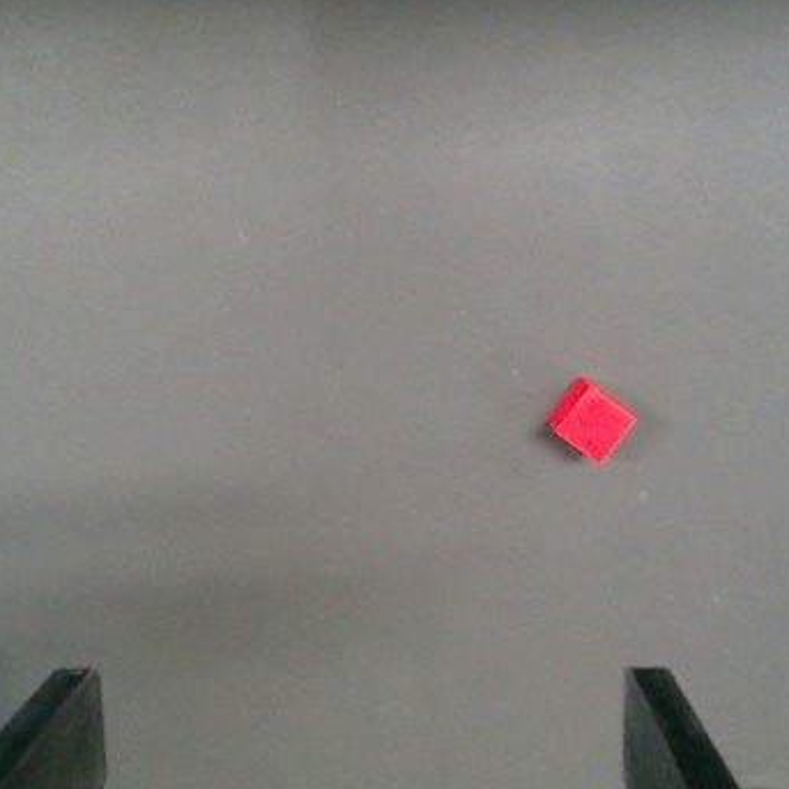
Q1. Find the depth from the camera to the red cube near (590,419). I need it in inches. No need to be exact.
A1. 21 inches.

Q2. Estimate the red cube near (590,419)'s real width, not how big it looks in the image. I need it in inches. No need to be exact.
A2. 2 inches.

